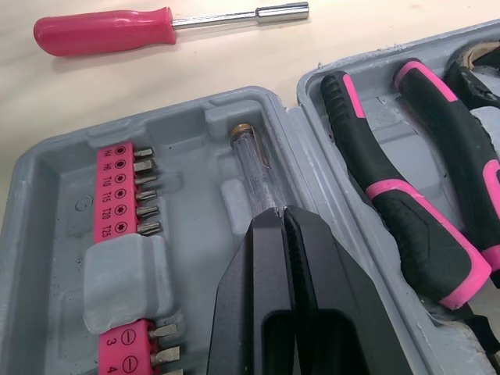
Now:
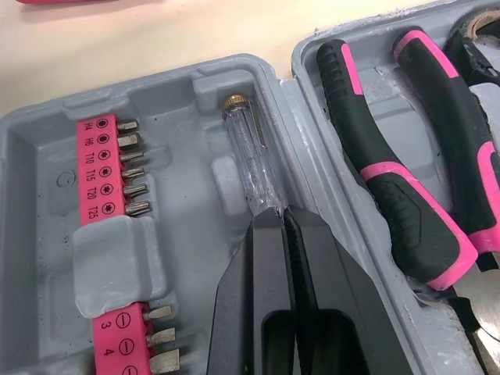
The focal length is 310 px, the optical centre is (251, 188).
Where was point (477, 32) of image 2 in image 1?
[474, 63]
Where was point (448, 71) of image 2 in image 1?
[447, 96]
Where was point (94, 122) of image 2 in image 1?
[113, 149]
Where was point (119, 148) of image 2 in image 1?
[134, 172]
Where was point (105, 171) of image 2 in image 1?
[120, 193]
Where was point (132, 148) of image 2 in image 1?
[146, 173]
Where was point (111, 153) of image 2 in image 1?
[126, 177]
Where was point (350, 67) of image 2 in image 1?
[352, 94]
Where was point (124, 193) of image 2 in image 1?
[137, 213]
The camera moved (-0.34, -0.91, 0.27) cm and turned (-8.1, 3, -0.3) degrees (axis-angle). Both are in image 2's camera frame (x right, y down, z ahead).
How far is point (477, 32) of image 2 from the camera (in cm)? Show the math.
Match in image 1: (474, 63)
Lens distortion: small
With the camera's turn undone = (474, 63) rotated by (8.1, -3, 0.3) degrees = (465, 16)
Shift in y = 16 - 32 = -16 px
Pixels from centre = 16 - 188 = -172 px
Depth = (focal length · move down - pixels from centre · move ahead) / shift = (310 · (-0.91) - (-172) · 0.27) / (-16) = (-282.1 - (-46.44)) / (-16) = -235.66 / (-16) = 14.7 cm
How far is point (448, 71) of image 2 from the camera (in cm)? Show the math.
Match in image 1: (447, 96)
Lens distortion: small
With the camera's turn undone = (447, 96) rotated by (8.1, -3, 0.3) degrees = (435, 51)
Shift in y = 51 - 71 = -20 px
Pixels from centre = 51 - 188 = -137 px
Depth = (focal length · move down - pixels from centre · move ahead) / shift = (310 · (-0.91) - (-137) · 0.27) / (-20) = (-282.1 - (-36.99)) / (-20) = -245.11 / (-20) = 12.3 cm
